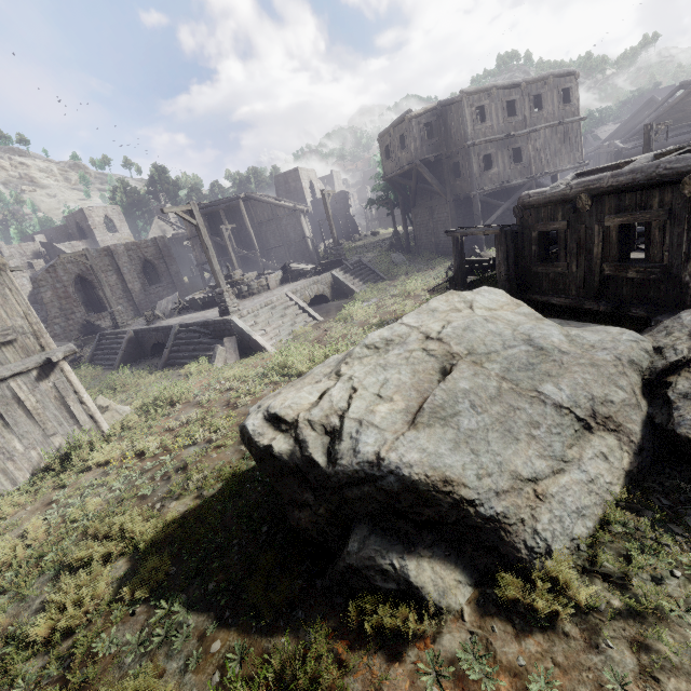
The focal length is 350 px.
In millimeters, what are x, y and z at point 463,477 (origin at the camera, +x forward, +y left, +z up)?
(3812, -1305, -1459)

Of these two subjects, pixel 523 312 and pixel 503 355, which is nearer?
pixel 503 355

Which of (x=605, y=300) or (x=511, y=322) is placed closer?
(x=511, y=322)

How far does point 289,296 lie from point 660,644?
15878 mm

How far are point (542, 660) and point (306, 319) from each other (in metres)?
14.7

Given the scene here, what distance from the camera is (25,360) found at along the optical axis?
8.76m

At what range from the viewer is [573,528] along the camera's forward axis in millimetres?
3914

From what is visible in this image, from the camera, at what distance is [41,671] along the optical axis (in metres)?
4.11

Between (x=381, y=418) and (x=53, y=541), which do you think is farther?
(x=53, y=541)

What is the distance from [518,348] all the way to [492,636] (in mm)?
3767

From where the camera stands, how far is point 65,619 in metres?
4.48

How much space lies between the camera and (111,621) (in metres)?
4.39

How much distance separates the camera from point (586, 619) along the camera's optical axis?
328 cm

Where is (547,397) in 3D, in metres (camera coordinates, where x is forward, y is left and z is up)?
(4.73, -2.77, -0.72)

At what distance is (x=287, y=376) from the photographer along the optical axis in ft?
36.3

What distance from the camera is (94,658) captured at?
410cm

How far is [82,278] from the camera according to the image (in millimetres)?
32625

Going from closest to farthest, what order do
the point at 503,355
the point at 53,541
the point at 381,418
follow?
1. the point at 381,418
2. the point at 503,355
3. the point at 53,541

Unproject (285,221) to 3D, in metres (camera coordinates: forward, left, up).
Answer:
(37.78, 6.55, 13.52)

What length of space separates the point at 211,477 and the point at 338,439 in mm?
3995

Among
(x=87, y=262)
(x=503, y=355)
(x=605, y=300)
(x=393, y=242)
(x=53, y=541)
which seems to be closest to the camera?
(x=503, y=355)

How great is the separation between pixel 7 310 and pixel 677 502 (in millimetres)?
13384

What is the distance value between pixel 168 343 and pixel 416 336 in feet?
45.3
